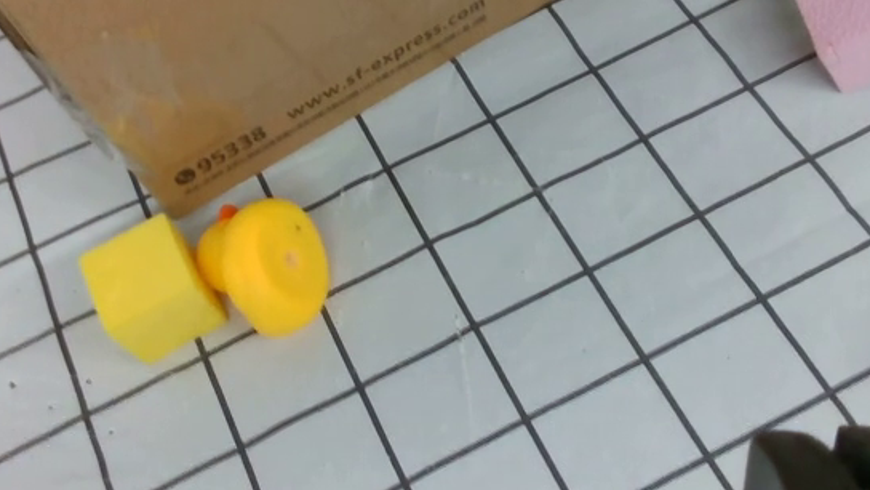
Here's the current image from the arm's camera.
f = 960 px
Would a small pan to the right move the yellow foam cube at [152, 298] closer to the edge of the picture?
yes
If this photo were rotated a quarter turn anticlockwise, which part would the yellow foam cube at [152, 298] end up in, bottom or top?
bottom
